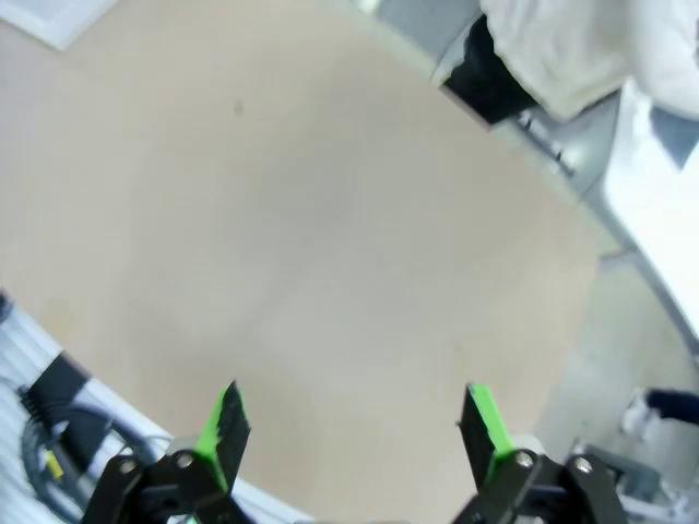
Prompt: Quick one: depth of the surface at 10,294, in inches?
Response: Roughly 12.9 inches.

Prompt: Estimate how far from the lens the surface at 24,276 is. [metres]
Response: Depth: 0.337 metres.

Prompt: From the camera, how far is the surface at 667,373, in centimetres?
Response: 198.1 centimetres or so.

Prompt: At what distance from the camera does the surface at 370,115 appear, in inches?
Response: The camera is 19.5 inches from the surface at 370,115.

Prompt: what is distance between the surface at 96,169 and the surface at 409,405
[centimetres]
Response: approx 46.4 centimetres

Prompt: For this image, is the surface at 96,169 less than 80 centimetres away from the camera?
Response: yep

